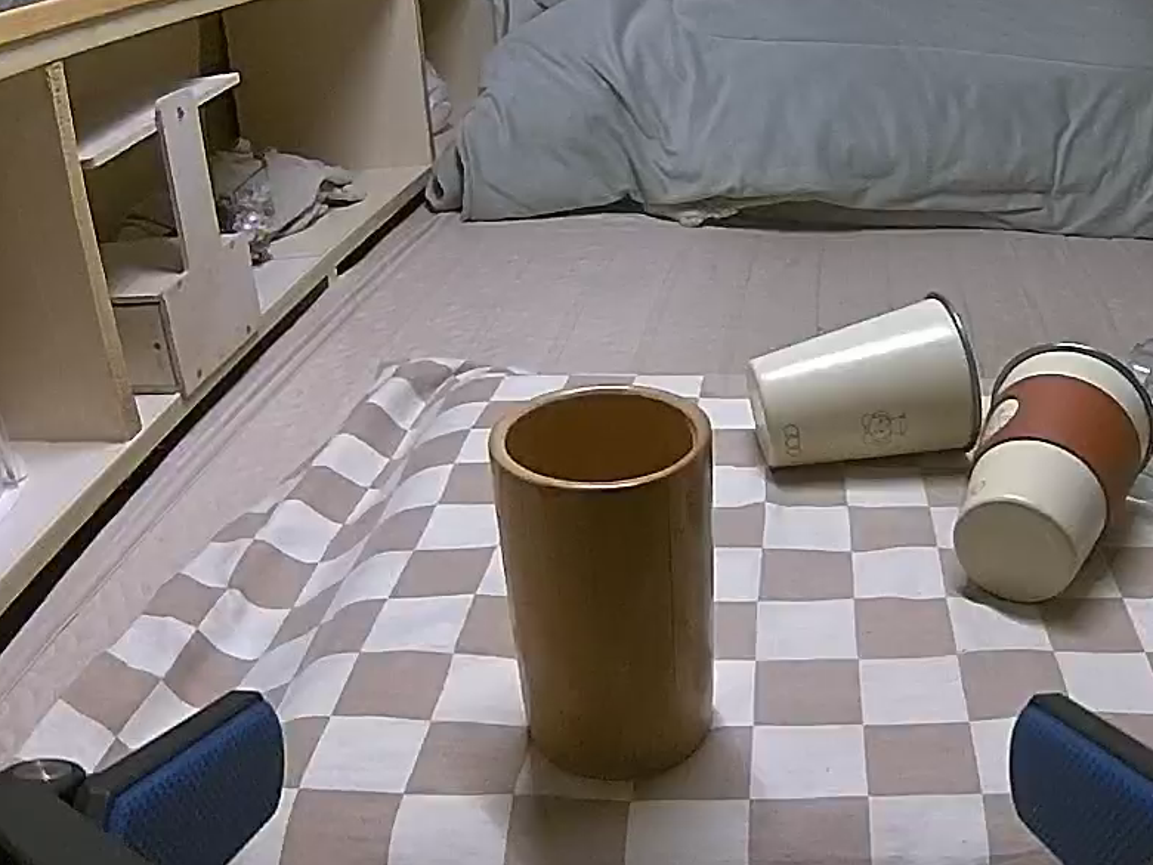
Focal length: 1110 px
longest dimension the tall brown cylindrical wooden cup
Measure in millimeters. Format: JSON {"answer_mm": 134}
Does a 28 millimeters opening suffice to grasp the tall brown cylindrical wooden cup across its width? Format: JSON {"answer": false}
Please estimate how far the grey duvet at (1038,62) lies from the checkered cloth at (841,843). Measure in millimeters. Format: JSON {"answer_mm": 1033}
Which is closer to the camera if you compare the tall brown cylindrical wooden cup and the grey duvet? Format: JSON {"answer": "tall brown cylindrical wooden cup"}
